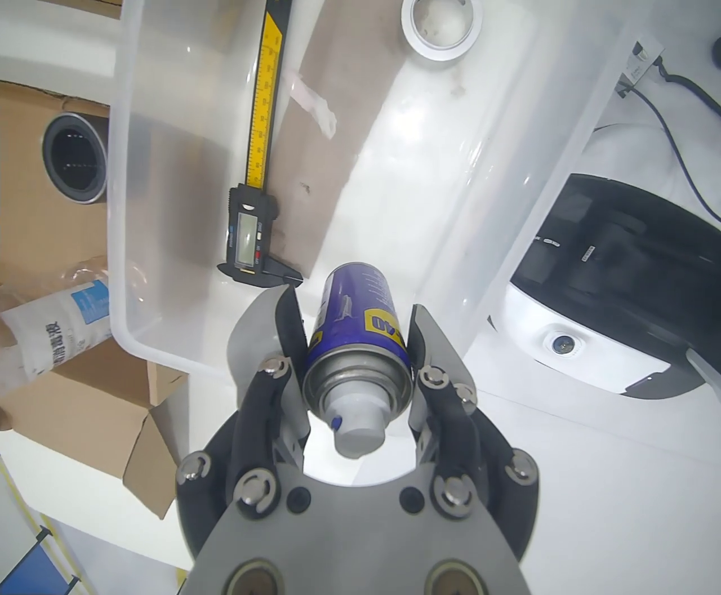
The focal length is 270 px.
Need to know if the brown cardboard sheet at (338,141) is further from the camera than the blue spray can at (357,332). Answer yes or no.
Yes

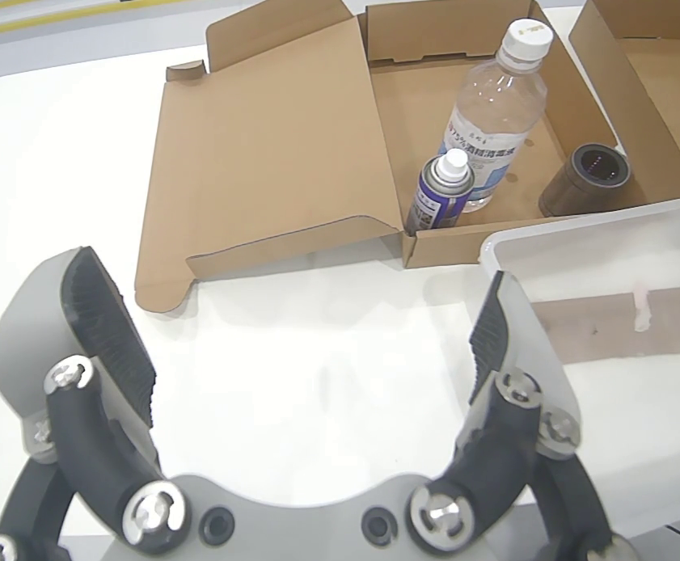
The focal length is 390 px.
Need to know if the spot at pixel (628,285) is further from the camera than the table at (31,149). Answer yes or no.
No

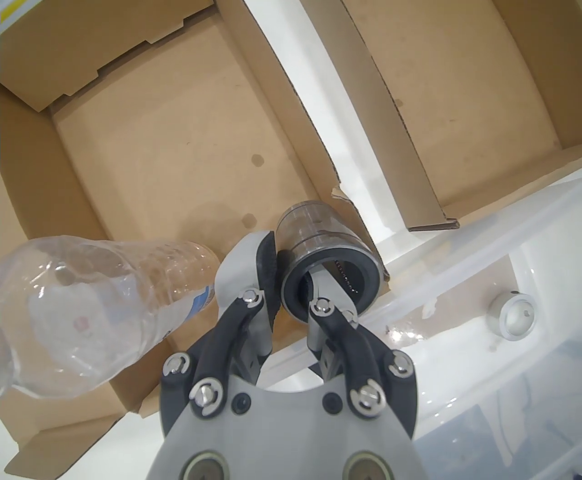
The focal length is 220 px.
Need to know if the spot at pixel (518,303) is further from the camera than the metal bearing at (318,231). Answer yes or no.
Yes

